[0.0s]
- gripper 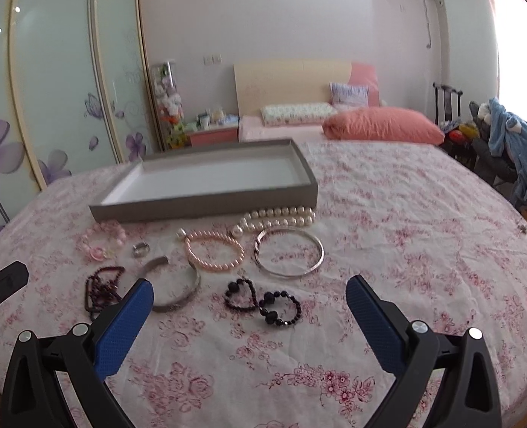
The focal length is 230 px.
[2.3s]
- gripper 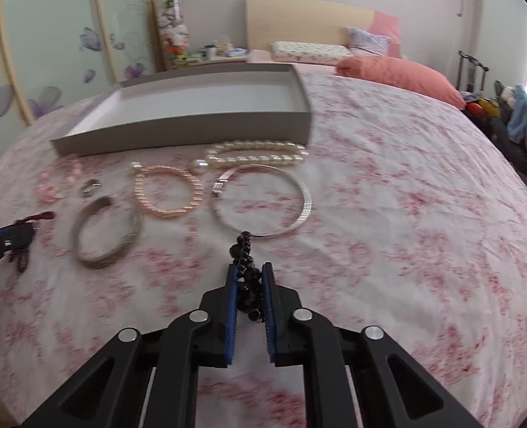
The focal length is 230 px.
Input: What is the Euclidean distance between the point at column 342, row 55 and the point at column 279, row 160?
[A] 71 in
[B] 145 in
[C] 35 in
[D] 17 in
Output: [A]
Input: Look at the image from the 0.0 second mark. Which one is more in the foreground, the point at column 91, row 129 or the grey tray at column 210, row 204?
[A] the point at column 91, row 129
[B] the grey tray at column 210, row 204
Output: [B]
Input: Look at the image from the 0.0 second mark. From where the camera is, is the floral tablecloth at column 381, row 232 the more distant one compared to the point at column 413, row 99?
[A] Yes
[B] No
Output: [B]
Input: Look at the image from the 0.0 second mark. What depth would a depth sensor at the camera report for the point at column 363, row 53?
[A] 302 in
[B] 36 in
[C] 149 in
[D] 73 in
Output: [D]
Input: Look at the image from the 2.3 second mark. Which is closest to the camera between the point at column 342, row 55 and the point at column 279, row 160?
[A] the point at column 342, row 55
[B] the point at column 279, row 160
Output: [B]
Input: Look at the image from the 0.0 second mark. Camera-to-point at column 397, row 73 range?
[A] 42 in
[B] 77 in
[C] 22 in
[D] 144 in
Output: [B]
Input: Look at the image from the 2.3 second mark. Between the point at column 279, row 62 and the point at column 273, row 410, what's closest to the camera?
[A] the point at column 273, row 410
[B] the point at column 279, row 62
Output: [A]
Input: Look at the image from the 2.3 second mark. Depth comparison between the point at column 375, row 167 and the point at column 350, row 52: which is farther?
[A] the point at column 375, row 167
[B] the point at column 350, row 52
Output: [B]
